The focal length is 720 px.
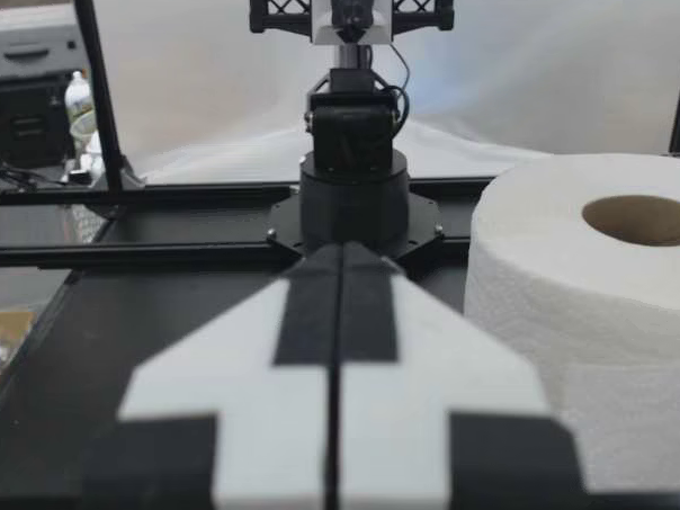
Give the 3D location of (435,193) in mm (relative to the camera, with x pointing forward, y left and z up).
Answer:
(963, -127, 83)

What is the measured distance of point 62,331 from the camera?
69.0 centimetres

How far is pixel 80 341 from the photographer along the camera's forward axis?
2.207ft

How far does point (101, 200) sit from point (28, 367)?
14.31 inches

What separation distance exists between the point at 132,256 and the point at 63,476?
1.110ft

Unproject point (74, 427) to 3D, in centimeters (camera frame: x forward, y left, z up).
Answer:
(56.3, 21.0, -13.7)

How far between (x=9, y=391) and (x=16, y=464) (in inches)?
3.94

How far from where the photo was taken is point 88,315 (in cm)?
71.4

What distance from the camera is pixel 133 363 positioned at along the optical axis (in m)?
0.640

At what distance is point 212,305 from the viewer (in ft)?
2.379

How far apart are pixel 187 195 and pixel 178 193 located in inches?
0.49

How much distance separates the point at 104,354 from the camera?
652 mm

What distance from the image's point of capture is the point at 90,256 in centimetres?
80.8

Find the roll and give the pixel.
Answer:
(605, 325)

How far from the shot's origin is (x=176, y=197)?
3.191ft
